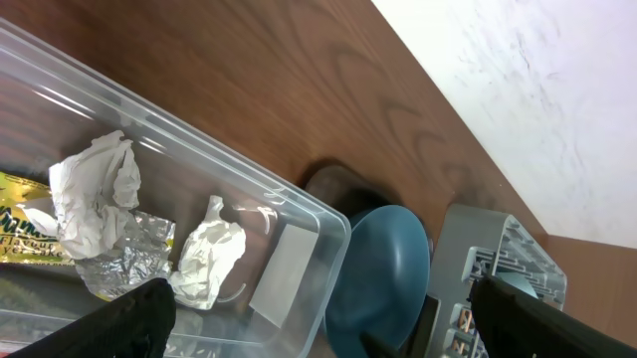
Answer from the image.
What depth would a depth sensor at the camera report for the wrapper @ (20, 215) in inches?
8.3 in.
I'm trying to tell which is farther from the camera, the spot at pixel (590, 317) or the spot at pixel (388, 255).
The spot at pixel (590, 317).
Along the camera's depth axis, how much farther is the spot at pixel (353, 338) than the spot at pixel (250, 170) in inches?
6.3 in.
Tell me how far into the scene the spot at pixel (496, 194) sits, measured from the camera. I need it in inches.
28.9 in.
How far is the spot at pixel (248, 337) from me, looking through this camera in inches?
10.9 in.
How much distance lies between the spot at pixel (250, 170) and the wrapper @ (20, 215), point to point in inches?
6.0 in.
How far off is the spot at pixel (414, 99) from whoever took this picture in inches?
20.0 in.
